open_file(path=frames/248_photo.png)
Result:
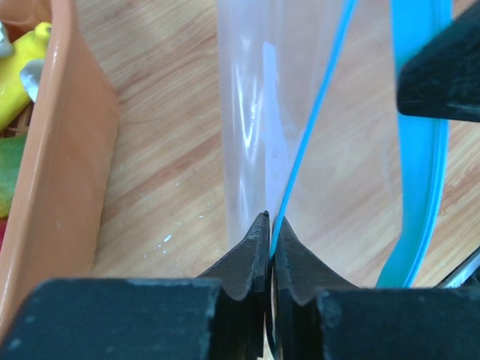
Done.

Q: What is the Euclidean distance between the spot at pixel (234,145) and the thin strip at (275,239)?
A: About 9.5 inches.
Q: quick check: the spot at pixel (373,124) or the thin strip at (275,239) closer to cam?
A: The thin strip at (275,239).
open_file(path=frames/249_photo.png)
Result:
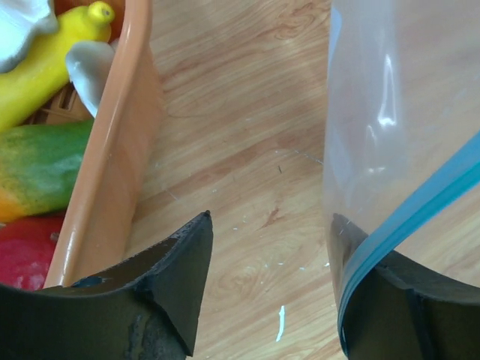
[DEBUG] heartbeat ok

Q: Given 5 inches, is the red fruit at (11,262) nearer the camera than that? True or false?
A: False.
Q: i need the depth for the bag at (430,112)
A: About 12.6 inches.
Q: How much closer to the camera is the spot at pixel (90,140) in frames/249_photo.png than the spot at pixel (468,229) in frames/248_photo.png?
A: 8.3 inches.
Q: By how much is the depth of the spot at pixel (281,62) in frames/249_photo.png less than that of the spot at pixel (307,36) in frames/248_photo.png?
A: 2.0 inches.
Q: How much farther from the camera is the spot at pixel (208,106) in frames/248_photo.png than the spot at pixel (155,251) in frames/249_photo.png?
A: 9.8 inches.
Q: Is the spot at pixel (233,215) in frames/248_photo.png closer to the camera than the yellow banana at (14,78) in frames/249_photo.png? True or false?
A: False.
